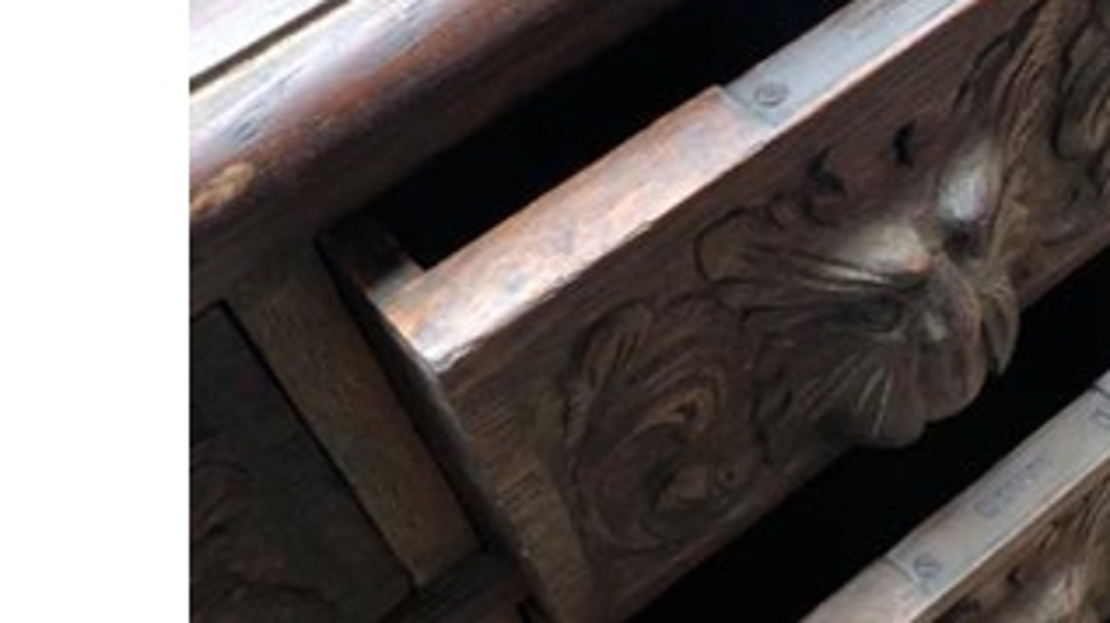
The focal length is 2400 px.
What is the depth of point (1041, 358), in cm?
99.4
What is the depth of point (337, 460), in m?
0.723
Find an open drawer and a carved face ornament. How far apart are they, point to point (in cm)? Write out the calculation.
Open drawer: pixel (810, 190), depth ≈ 71.0 cm
Carved face ornament: pixel (873, 302), depth ≈ 74.3 cm
Gap across the image ≈ 3.7 cm
Depth gap = 74.3 - 71.0 = 3.3 cm
Total distance = sqrt(gap across the image^2 + depth gap^2) = sqrt(3.7^2 + 3.3^2) = 5.0 cm
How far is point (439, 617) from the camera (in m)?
0.792
